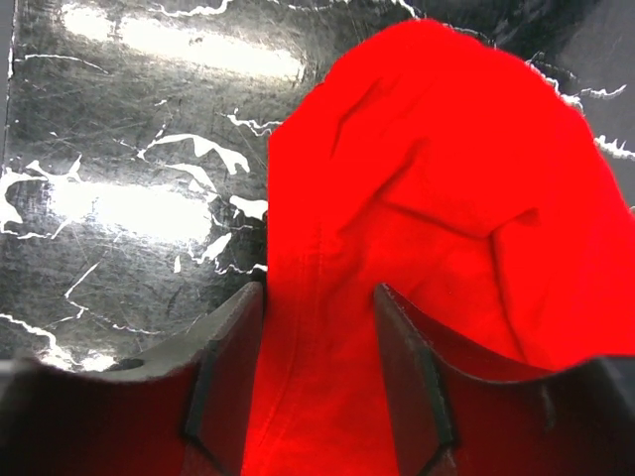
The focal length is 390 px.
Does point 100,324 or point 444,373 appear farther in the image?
point 100,324

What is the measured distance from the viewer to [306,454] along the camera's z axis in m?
0.158

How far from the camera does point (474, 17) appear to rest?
14.8cm

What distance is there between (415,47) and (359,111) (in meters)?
0.030

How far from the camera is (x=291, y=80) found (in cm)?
14.4

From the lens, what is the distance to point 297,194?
14.5cm

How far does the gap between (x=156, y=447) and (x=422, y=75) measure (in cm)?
13.6

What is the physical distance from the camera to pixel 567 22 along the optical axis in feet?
0.501

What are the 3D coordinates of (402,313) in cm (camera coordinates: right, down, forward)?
(2.3, 2.0, 11.1)

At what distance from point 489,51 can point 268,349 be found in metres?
0.139

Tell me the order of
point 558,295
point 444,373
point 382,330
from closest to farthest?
point 444,373
point 382,330
point 558,295

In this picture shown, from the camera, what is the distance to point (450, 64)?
13.9cm

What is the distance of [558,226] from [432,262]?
51 millimetres

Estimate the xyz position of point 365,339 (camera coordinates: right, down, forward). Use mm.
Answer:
(18, 39, 156)

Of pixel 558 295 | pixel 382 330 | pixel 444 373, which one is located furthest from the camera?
pixel 558 295

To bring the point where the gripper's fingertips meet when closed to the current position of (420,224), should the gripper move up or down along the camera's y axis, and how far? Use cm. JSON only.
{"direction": "up", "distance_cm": 2.6}

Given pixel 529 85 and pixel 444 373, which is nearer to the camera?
pixel 444 373

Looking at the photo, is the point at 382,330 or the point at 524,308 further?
the point at 524,308

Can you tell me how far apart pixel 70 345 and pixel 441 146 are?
16.0cm

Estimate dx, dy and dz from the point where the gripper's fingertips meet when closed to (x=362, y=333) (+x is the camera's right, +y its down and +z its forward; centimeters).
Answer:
(1.8, 1.7, 0.7)

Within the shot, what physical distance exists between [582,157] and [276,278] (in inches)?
5.01

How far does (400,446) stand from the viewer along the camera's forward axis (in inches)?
4.15

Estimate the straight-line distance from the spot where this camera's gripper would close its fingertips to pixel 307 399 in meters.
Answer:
0.045

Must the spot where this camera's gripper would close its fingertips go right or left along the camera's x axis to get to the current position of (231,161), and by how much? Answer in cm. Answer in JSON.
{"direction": "left", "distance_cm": 3.2}

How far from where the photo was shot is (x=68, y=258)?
0.472 feet

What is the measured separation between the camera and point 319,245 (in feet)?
0.479

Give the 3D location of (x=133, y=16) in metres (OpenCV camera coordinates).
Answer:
(-0.066, -0.079, 0.135)
